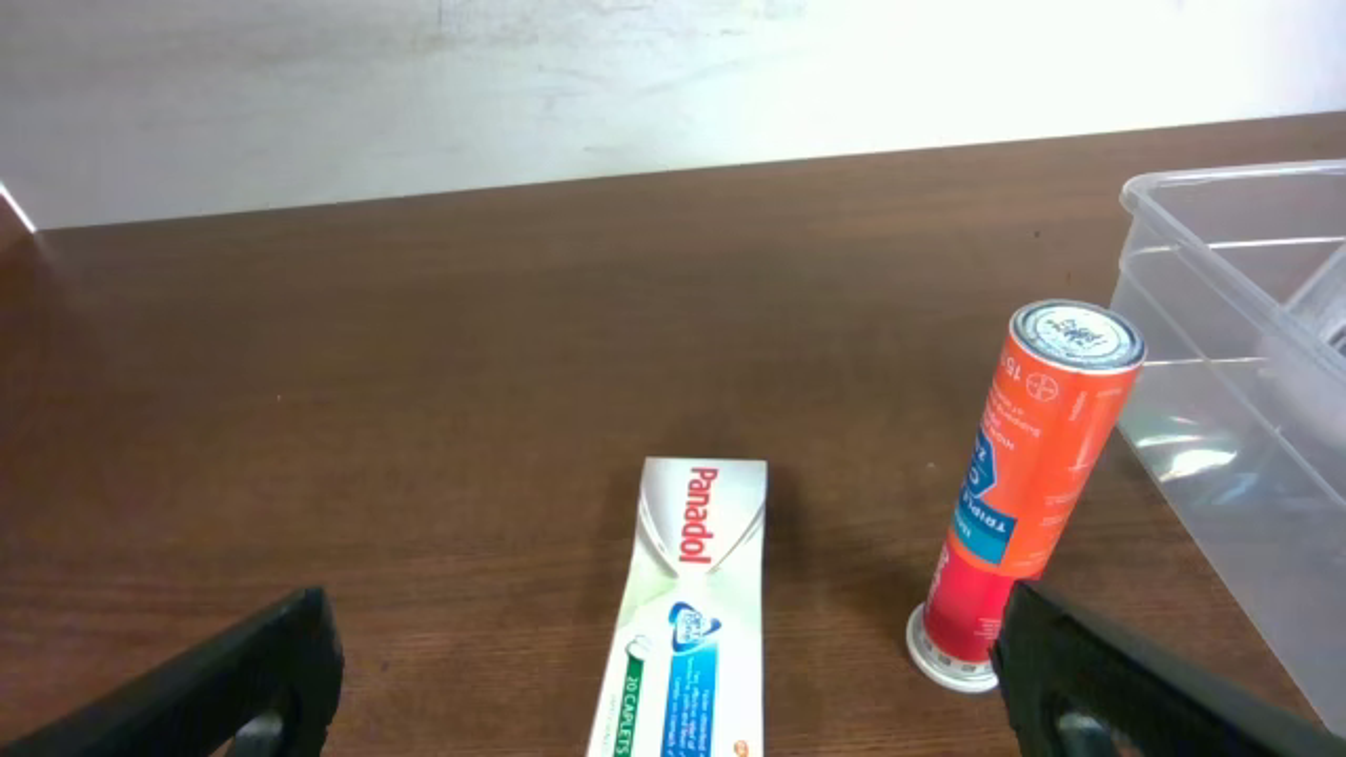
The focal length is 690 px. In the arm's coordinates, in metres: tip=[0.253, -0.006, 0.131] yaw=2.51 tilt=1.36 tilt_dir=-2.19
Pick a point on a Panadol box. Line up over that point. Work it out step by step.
Panadol box: at (690, 610)
Where the gripper would land: below the image
Offset right in the image ≈ -0.002 m
Offset up in the image ≈ 0.076 m
Image right, in the arm's axes = (cos(yaw), sin(yaw)) = (cos(2.51), sin(2.51)) = (-0.807, 0.590)
Image up, in the arm's axes = (-sin(yaw), cos(yaw)) = (-0.590, -0.807)
Move = offset right × image right + offset up × image up = -0.002 × (-0.807, 0.590) + 0.076 × (-0.590, -0.807) = (-0.043, -0.063) m
Goal = tip + move = (0.253, -0.006) + (-0.043, -0.063) = (0.210, -0.069) m
Length of the move = √((-0.043)² + (-0.063)²) = 0.076 m
Lined up already (within 0.02 m)? 0.076 ≥ 0.02, so no
